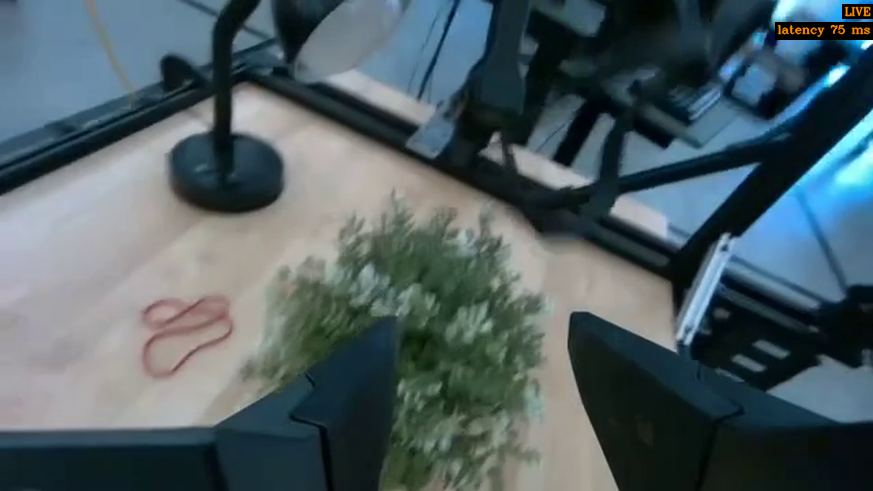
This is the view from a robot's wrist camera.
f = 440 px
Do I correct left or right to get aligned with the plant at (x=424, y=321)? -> left
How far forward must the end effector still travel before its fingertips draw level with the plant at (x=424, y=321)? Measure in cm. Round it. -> approximately 10cm
